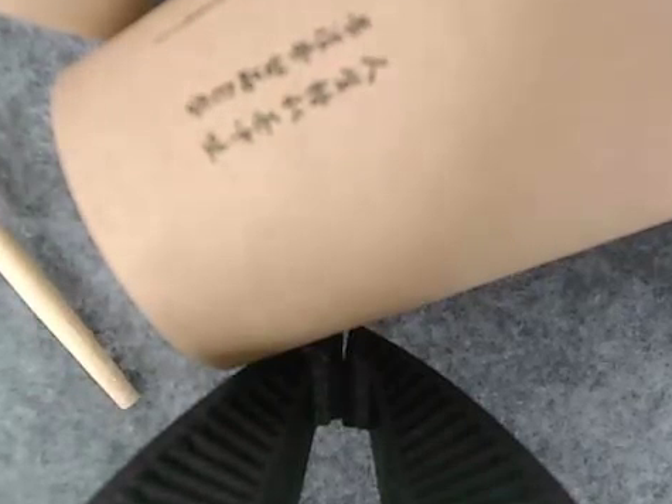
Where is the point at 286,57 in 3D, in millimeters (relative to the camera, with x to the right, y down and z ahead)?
(-6, -24, 78)

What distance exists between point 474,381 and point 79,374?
0.270 ft

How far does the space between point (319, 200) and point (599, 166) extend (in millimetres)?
35

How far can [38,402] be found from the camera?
0.135 meters

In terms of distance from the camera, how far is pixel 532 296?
0.138 metres

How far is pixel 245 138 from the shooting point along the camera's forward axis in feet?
0.270

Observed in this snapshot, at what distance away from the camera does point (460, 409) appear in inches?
4.03

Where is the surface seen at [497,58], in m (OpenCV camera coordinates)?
(0.018, -0.022, 0.072)

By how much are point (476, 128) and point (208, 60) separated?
0.035m

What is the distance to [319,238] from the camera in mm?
86

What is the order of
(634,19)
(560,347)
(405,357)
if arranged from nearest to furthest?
(634,19) < (405,357) < (560,347)

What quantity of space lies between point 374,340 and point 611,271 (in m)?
0.056

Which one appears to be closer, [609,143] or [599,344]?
[609,143]

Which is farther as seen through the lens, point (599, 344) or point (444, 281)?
point (599, 344)

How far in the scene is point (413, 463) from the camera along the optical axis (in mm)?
91

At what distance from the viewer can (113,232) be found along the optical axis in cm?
9.3

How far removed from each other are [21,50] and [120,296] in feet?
0.166

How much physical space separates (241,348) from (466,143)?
5.0 centimetres

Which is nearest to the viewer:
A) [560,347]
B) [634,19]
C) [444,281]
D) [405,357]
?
[634,19]

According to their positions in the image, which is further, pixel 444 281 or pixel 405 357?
pixel 405 357

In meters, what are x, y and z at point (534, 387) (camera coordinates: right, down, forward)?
(0.044, 0.030, 0.141)

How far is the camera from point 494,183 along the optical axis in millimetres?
78

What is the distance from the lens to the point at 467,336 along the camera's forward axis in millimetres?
139
